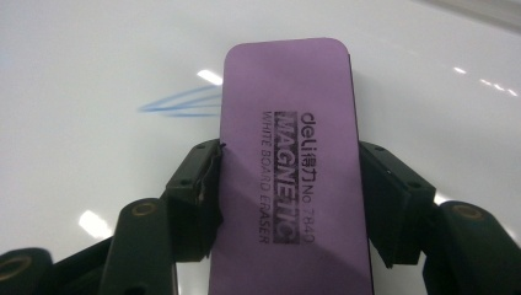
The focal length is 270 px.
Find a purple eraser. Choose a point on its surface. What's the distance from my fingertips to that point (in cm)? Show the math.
Where the fingertips would meet: at (281, 167), depth ~ 11.2 cm
Purple eraser: at (290, 250), depth ~ 7.8 cm
Ahead = object depth - fingertip depth = 7.8 - 11.2 = -3.4 cm
Right of the fingertips ~ 0.0 cm
Down from the fingertips ~ 2.2 cm
Distance = sqrt(ahead**2 + right**2 + down**2) = sqrt((-3.4)**2 + 0.0**2 + 2.2**2) = 4.0 cm
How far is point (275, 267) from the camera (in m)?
0.08
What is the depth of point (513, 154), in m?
0.12
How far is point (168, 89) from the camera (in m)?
0.14
